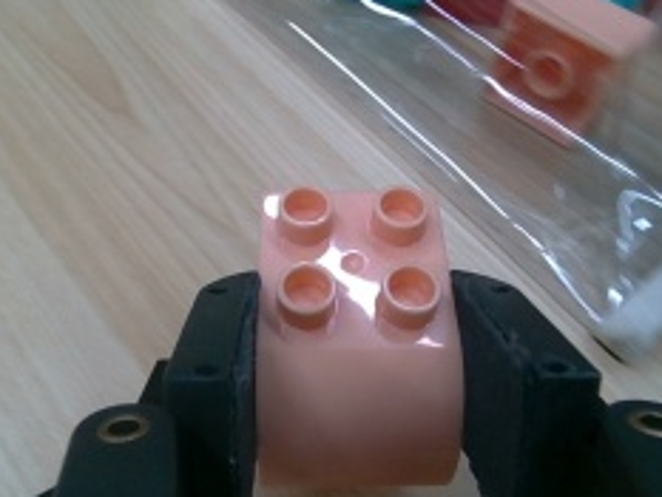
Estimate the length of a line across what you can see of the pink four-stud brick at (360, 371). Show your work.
Real size ~ 4.9 cm
Opposite edges: (360, 194), (360, 487)
Size in pixels = 487 - 194 = 293 px
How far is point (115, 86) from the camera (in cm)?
18.1
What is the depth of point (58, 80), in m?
0.18
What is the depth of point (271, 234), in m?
0.10
